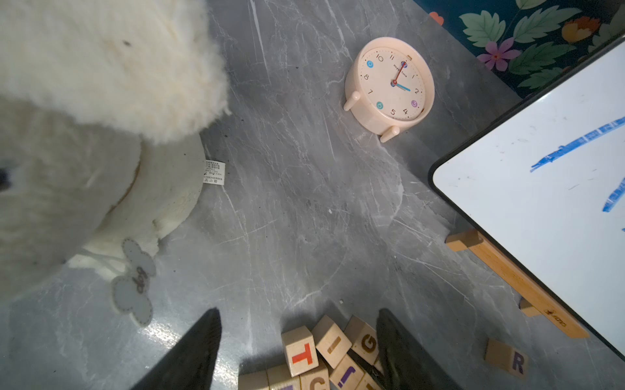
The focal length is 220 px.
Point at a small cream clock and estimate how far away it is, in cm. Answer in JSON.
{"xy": [389, 82], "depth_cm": 30.4}
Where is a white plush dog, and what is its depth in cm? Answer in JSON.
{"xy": [114, 79], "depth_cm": 6.4}
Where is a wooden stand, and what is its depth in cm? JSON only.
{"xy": [469, 240], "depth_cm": 27.8}
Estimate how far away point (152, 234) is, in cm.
19.4
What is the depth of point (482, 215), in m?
0.260
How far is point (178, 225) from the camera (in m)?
0.228
